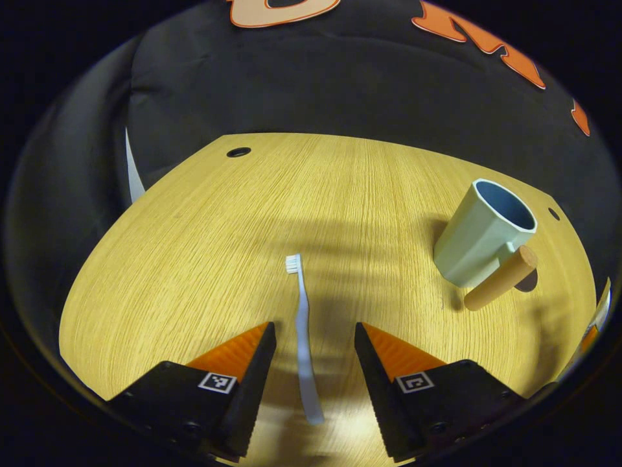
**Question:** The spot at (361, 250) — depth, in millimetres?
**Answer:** 234 mm

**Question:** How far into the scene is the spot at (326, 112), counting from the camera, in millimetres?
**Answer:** 425 mm

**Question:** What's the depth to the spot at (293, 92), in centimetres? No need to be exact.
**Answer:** 38 cm

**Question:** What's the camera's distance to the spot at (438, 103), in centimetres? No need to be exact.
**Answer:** 31 cm

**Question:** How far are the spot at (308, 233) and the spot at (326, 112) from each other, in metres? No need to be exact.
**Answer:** 0.38 m

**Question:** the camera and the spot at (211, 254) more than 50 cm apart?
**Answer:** no

